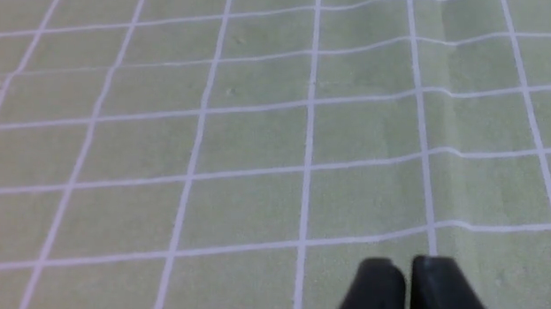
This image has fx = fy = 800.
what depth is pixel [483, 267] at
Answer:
27.0 cm
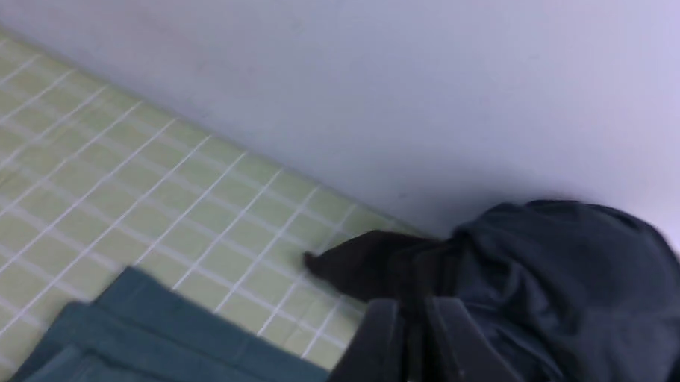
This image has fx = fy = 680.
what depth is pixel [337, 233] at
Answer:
76.1 cm
